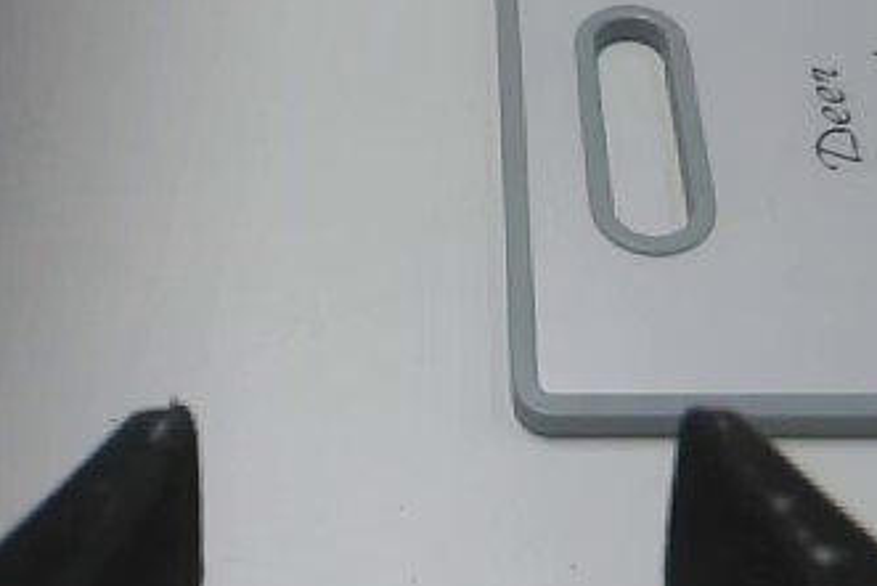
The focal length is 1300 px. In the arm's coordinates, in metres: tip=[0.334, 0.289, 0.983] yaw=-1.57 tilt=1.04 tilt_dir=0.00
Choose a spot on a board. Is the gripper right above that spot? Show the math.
Board: pixel (743, 311)
Where the gripper would land: below the picture
Error right in the picture ~ 0.101 m
Error up in the picture ~ 0.167 m
Picture right, in the arm's axes = (cos(yaw), sin(yaw)) = (cos(-1.57), sin(-1.57)) = (0.001, -1.000)
Picture up, in the arm's axes = (-sin(yaw), cos(yaw)) = (1.000, 0.001)
Move = error right * picture right + error up * picture up = 0.101 * (0.001, -1.000) + 0.167 * (1.000, 0.001) = (0.167, -0.101) m
New position = tip + move = (0.334, 0.289) + (0.167, -0.101) = (0.501, 0.188) m
Distance to move = sqrt(0.167**2 + (-0.101)**2) = 0.195 m
Lined up (within 0.02 m)? 0.195 >= 0.02, so no
